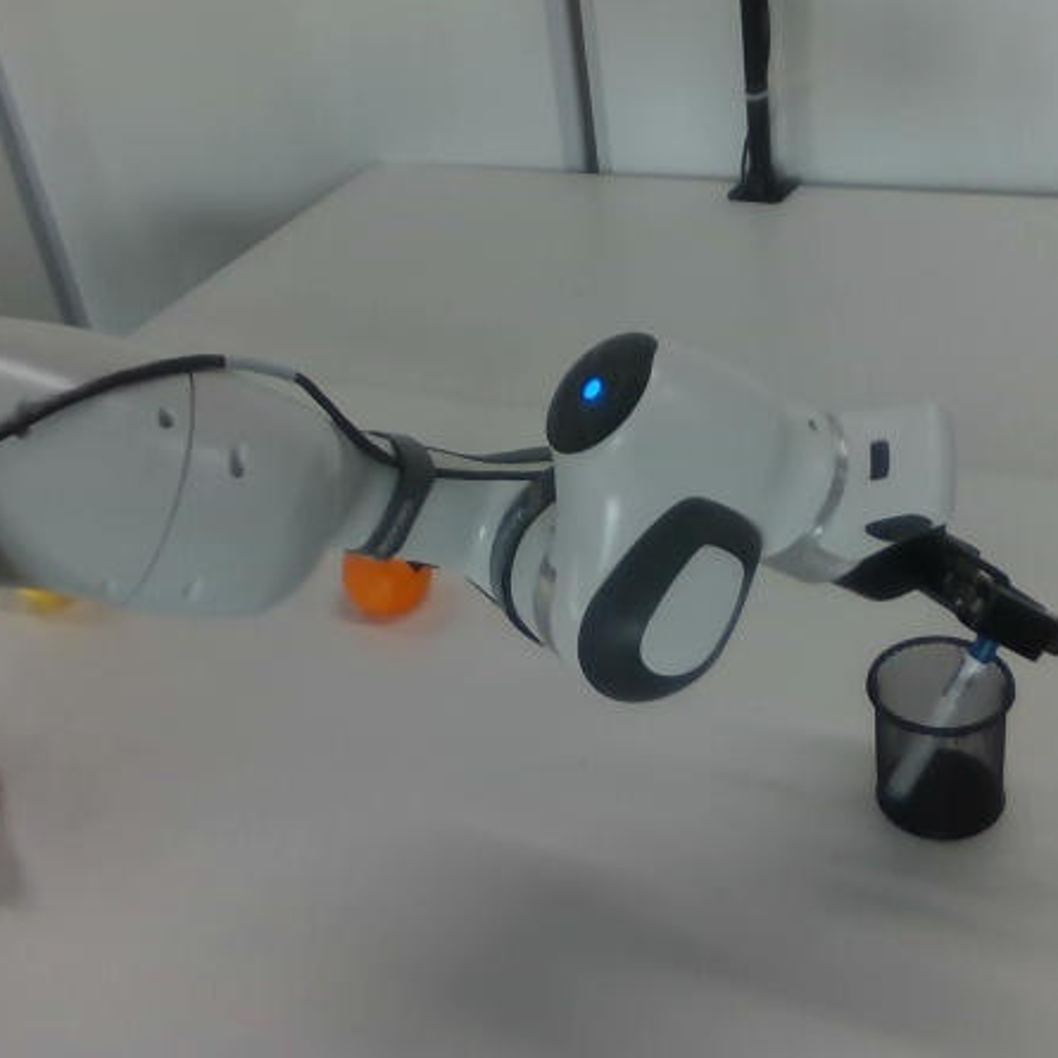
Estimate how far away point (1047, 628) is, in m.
0.80
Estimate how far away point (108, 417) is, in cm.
55.8
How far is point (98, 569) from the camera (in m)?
0.57
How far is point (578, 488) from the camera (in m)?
0.69
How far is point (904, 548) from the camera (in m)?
0.78
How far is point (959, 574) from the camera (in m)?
0.80
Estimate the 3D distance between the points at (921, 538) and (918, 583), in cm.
2.9
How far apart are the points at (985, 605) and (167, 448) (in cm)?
44.7
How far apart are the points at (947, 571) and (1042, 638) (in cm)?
6.5
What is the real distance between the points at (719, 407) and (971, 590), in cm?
20.3
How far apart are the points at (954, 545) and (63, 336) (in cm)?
49.9
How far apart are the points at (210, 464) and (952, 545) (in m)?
0.45
